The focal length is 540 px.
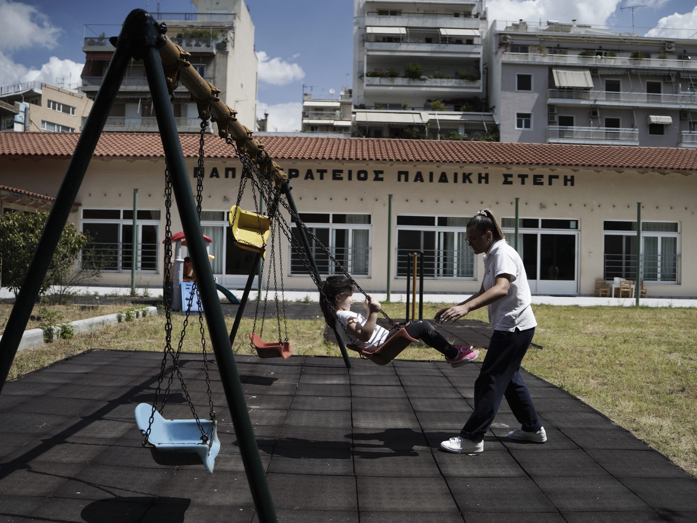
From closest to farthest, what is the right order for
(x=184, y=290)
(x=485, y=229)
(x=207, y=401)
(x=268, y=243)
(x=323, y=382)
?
1. (x=485, y=229)
2. (x=207, y=401)
3. (x=323, y=382)
4. (x=184, y=290)
5. (x=268, y=243)

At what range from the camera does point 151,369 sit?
592 cm

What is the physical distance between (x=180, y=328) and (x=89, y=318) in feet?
4.81

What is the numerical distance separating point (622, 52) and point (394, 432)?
45350mm

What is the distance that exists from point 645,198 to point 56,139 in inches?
813

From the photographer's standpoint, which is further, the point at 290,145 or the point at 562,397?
the point at 290,145

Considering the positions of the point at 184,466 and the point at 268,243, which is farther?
the point at 268,243

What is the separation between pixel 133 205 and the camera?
57.2ft

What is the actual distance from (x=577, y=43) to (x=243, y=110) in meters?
25.8

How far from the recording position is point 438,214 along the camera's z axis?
704 inches

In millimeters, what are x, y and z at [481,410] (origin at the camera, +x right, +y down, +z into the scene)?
(871, 973, 3540)

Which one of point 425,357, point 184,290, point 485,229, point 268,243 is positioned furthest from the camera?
point 268,243

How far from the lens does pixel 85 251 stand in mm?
16527

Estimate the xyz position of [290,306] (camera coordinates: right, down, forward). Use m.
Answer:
(-1.43, 1.11, 13.46)

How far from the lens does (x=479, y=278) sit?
1783 centimetres

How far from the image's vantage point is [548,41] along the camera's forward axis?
40.8 m

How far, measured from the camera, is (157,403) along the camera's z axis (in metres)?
4.59

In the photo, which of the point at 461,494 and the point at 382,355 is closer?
the point at 461,494

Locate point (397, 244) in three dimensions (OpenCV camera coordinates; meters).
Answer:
(1.63, -0.54, 17.92)

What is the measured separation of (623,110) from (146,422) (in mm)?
41916

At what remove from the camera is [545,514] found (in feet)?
8.99

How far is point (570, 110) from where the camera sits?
124 feet

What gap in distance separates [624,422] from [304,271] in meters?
13.9
